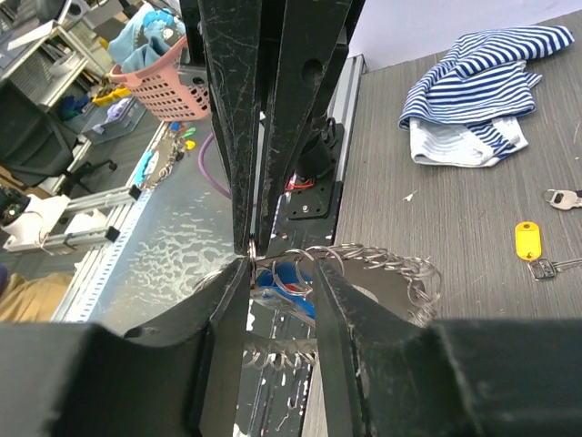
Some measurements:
Q1. Is it pixel [142, 316] or pixel [258, 262] that's farther from the camera?
(a) pixel [142, 316]
(b) pixel [258, 262]
A1. a

Q2. Please tell me the depth of pixel [285, 401] as seen from the camera.
(a) 8.2in
(b) 15.9in
A2. b

Q3. depth from camera for pixel [569, 143]
(a) 16.6in
(b) 35.0in
A3. a

Q4. I need to know which is nearer the camera, pixel [574, 246] or pixel [242, 299].
(a) pixel [242, 299]
(b) pixel [574, 246]
A4. a

Q5. Roughly how far is pixel [556, 145] from pixel [258, 262] in the actual scene?
(a) 17.6in
(b) 12.1in
A5. a

